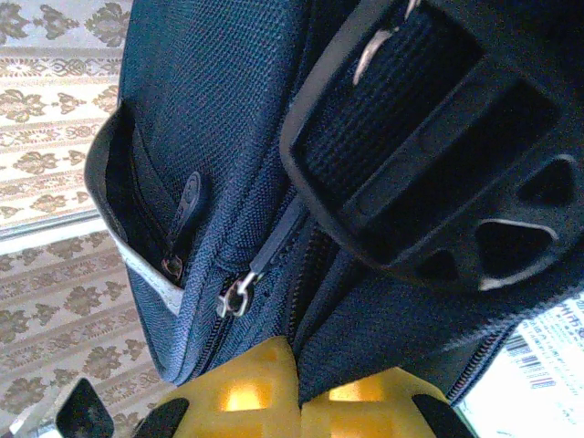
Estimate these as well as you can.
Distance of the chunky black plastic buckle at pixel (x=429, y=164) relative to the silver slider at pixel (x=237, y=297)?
Around 0.063 metres.

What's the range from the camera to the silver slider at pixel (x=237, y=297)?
Around 0.097 metres.

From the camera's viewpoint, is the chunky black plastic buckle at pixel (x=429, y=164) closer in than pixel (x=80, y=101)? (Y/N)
Y.

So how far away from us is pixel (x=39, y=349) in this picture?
Around 0.705 metres.

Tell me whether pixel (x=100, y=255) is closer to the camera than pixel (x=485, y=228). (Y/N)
N.

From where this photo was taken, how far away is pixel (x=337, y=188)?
Around 0.066 metres.

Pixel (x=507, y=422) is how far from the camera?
Around 0.176 metres.

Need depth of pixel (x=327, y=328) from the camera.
Around 0.073 metres.

